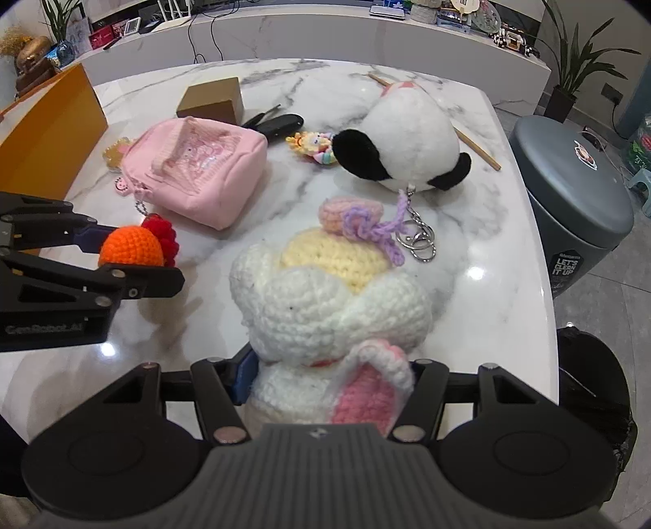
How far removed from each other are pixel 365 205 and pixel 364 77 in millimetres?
350

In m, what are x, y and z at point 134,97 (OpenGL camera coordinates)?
(-0.300, 0.285, -0.363)

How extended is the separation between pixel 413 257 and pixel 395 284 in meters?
0.13

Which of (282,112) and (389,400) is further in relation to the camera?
(282,112)

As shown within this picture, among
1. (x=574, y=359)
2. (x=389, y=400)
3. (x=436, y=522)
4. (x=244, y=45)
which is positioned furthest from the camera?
(x=244, y=45)

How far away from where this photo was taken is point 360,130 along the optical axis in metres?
0.20

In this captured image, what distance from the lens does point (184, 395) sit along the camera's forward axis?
0.08 meters

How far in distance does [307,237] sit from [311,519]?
9.5 cm

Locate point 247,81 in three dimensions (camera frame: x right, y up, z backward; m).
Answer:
(-0.099, 0.263, -0.350)

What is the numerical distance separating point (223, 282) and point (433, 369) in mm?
154

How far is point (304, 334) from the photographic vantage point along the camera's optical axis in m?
0.09

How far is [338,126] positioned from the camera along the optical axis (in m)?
0.29

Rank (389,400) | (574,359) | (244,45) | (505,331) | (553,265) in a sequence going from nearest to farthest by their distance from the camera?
(389,400) → (505,331) → (574,359) → (553,265) → (244,45)

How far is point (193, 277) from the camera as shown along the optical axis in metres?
0.20

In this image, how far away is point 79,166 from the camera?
10.78 inches

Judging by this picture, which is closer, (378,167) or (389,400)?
(389,400)

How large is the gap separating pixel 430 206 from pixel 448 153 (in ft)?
0.16

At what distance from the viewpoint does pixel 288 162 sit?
0.26 meters

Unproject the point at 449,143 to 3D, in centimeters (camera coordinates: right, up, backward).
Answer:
(9.7, 9.8, -19.9)

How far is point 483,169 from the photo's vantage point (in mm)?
262

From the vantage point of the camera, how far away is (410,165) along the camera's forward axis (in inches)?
7.88

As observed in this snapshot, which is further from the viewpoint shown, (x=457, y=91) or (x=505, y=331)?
(x=457, y=91)

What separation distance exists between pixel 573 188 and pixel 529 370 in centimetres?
26.4
